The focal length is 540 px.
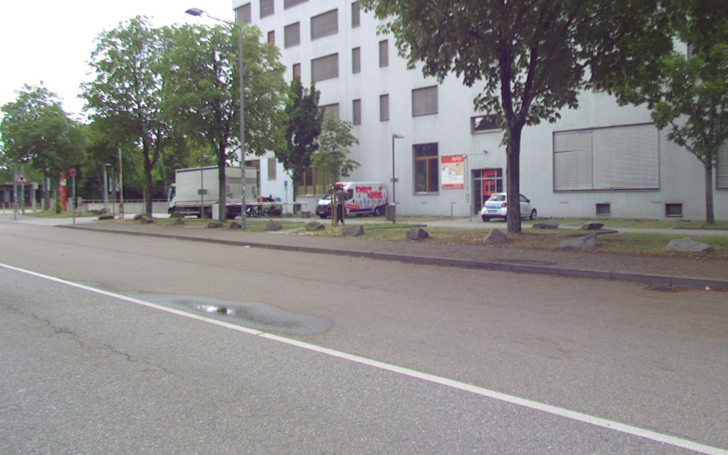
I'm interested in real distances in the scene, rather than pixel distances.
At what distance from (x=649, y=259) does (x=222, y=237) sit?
48.8ft

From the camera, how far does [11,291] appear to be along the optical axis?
1018cm

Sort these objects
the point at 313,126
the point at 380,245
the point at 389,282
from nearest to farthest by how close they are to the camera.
the point at 389,282, the point at 380,245, the point at 313,126

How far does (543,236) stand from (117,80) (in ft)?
79.6

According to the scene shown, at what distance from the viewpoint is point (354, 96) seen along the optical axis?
4169 cm

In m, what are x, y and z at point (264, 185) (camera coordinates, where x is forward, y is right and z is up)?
(50.55, -9.03, 3.77)

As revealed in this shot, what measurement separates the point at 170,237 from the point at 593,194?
21.3 meters

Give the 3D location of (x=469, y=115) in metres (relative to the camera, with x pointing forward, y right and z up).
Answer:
(34.27, 6.81, 7.00)

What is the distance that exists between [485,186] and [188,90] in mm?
18234

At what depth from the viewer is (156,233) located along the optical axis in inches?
938

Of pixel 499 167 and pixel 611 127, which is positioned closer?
pixel 611 127

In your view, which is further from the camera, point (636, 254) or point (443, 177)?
point (443, 177)

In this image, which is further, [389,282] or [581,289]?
[389,282]

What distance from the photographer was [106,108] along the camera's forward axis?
30.4 meters

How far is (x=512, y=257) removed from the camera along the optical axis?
1197 cm

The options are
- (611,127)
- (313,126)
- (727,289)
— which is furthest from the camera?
(313,126)

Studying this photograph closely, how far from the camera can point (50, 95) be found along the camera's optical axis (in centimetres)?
5054

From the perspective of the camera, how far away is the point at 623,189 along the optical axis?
2773 cm

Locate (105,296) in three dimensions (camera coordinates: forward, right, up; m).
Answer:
(9.19, -4.11, -1.07)

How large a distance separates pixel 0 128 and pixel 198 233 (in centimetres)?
3682

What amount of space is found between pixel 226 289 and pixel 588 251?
25.8 ft

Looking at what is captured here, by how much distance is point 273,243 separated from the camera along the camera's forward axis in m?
17.6

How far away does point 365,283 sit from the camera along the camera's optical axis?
9.64 meters
